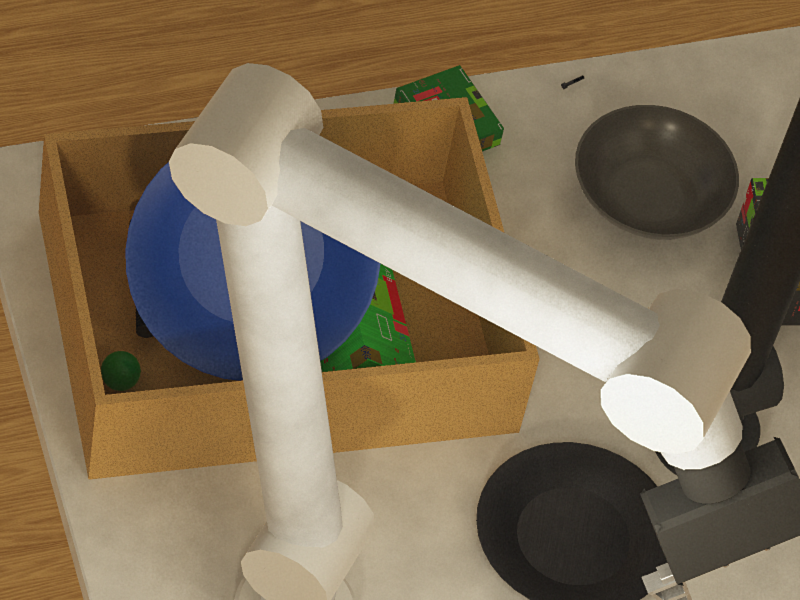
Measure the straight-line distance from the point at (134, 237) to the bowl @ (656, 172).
1.9 feet
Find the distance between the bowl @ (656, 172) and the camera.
11.3 feet
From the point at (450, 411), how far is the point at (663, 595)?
1.7 feet
